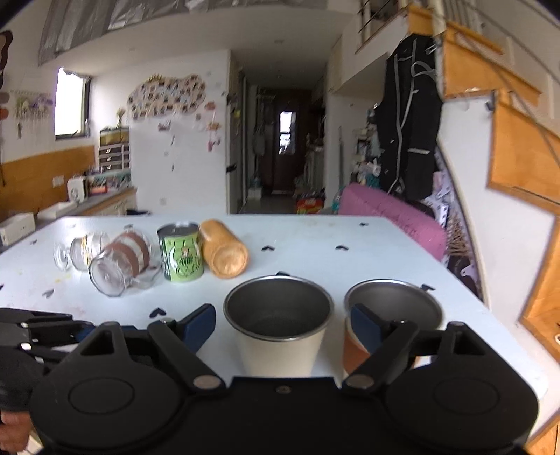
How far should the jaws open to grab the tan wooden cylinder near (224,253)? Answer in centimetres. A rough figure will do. The estimated width of the tan wooden cylinder near (224,253) is 7 centimetres.
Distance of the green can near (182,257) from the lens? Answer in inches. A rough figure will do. Measured from the camera, the green can near (182,257) is 15 inches away.
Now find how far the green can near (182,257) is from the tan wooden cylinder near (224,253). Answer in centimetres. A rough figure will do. As the crow flies, the tan wooden cylinder near (224,253) to the green can near (182,257) is 7 centimetres.
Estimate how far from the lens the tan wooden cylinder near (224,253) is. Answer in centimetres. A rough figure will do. The tan wooden cylinder near (224,253) appears at a camera distance of 41 centimetres.
